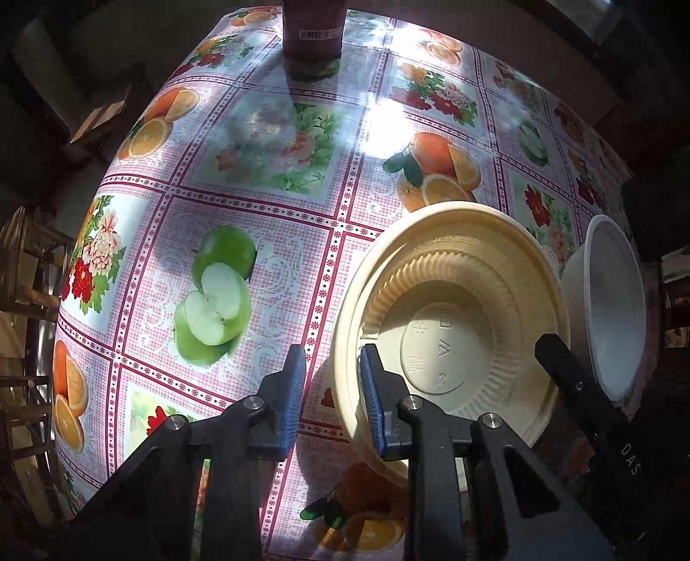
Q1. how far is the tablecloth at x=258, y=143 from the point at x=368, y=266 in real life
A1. approx. 13.3 centimetres

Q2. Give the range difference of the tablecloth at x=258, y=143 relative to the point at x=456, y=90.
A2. approx. -3.5 centimetres

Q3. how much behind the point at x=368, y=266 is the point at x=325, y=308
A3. approx. 4.3 centimetres

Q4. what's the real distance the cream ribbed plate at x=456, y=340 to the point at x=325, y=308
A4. approx. 8.1 centimetres

